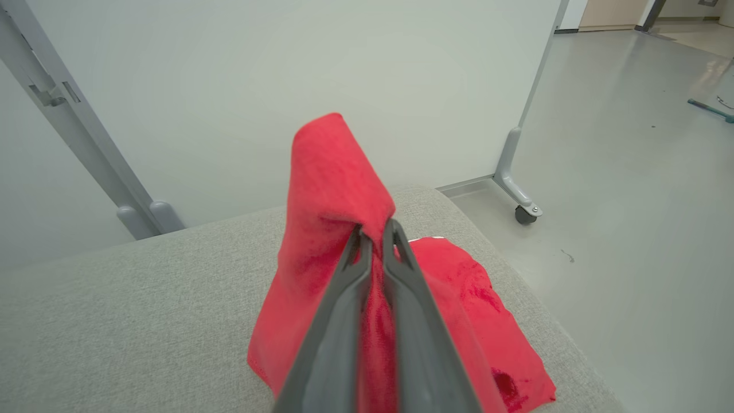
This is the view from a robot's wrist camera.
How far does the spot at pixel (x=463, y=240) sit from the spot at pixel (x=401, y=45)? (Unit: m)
0.429
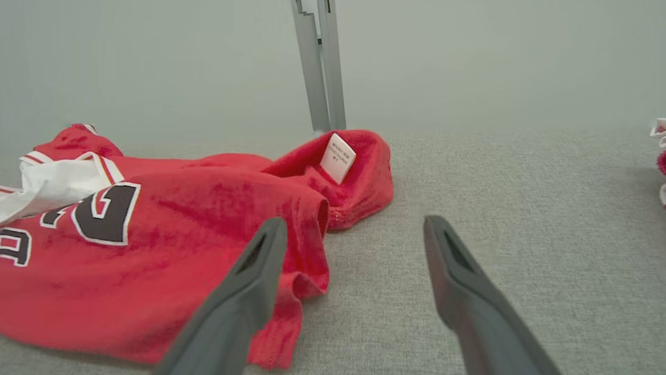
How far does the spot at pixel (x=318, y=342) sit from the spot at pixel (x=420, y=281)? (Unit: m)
0.072
